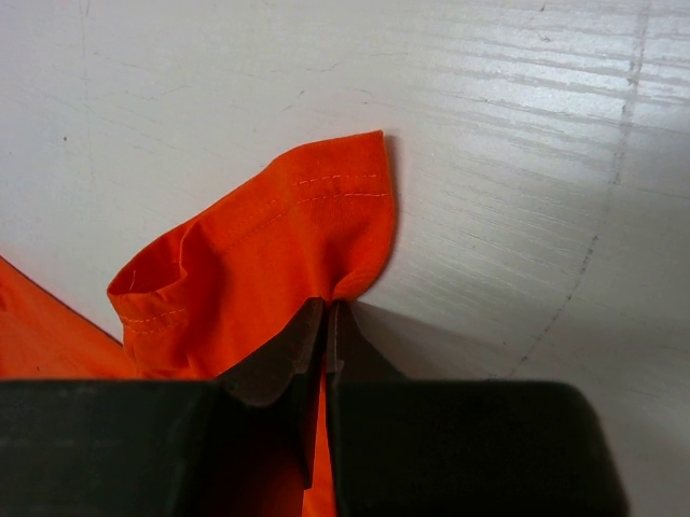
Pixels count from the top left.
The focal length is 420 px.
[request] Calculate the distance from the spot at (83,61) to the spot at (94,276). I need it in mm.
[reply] 122
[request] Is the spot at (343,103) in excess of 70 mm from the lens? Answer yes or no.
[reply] yes
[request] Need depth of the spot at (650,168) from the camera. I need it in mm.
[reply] 94
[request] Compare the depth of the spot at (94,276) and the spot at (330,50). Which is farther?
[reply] spot at (94,276)
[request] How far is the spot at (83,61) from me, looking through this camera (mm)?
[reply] 218
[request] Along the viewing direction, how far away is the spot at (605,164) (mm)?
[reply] 99
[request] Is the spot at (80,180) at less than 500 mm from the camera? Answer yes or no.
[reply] yes
